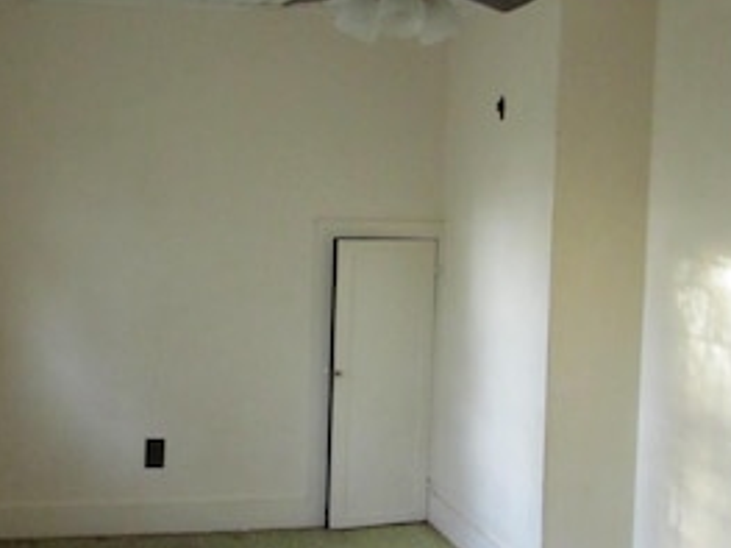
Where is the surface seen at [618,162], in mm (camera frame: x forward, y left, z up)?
(4096, -914, 404)

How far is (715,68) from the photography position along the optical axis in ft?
12.2

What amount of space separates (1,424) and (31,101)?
1.38 metres

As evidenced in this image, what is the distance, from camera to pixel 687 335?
3.91 meters

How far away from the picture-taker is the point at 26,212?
471 centimetres

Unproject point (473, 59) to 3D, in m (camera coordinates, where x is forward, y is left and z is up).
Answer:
(4.77, -0.46, 0.91)

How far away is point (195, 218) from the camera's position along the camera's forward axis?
4.90m

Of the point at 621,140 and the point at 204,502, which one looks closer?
the point at 621,140

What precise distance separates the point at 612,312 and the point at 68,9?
2561mm

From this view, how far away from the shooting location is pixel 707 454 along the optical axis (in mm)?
3803

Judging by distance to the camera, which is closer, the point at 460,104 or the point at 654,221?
the point at 654,221

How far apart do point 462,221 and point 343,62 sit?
883 millimetres

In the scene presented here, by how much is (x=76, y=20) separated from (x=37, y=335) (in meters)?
1.35

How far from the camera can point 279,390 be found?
5052 mm

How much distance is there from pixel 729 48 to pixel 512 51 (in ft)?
3.13

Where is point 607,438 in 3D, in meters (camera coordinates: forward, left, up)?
(4.22, -0.90, -0.61)

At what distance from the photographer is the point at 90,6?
4.71 m

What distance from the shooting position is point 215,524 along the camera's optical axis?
502 centimetres

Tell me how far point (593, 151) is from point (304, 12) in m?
1.55

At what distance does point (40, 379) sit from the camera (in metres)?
4.79
